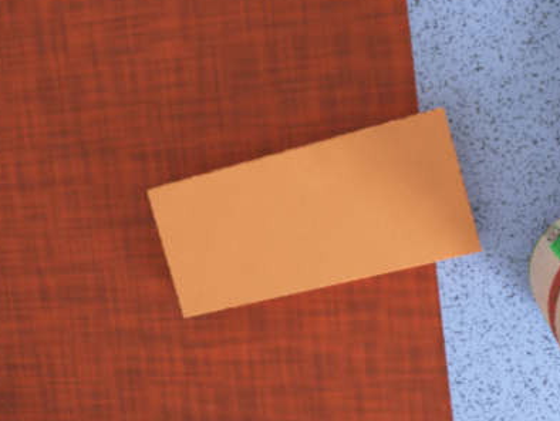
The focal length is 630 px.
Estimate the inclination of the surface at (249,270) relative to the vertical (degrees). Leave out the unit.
90
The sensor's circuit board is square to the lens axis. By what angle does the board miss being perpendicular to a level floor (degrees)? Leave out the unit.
73
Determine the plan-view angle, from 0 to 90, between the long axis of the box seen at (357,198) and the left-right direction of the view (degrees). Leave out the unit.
16
